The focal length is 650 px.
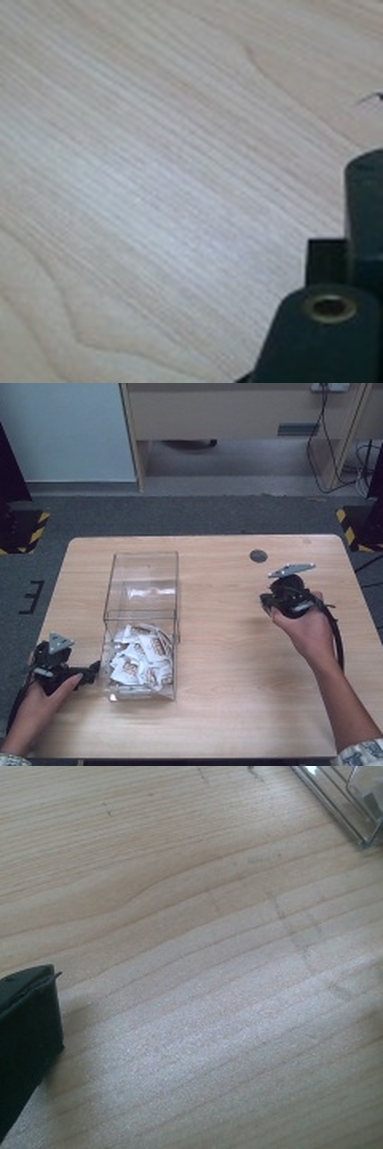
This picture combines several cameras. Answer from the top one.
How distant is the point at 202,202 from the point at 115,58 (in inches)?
2.65

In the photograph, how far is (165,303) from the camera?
202 mm

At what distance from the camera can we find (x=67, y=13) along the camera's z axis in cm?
25.7

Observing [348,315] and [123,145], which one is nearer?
[348,315]

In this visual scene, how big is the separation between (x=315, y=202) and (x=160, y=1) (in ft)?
0.335

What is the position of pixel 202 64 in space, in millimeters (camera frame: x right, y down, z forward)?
(5, -46, 236)

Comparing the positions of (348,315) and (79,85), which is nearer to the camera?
(348,315)

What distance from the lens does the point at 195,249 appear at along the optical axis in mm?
207

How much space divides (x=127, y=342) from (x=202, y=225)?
4.1 centimetres

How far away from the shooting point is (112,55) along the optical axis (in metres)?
0.245

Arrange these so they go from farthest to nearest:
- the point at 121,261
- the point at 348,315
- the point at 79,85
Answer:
1. the point at 79,85
2. the point at 121,261
3. the point at 348,315

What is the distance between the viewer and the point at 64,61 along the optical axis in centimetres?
24.8

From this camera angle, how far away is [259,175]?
8.39 inches

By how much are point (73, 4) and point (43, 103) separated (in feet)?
0.143

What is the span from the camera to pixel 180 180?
0.218 metres

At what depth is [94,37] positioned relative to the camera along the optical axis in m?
0.250

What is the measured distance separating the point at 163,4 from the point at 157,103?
44 mm

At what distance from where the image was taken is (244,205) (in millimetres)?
210

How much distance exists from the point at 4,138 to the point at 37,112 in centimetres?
1.4

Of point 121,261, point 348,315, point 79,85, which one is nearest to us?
point 348,315

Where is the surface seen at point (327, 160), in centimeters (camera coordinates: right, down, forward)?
(4.5, -1.0, 21.0)

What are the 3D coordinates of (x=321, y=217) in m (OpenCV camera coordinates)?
(0.041, 0.008, 0.203)

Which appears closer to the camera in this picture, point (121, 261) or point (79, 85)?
point (121, 261)
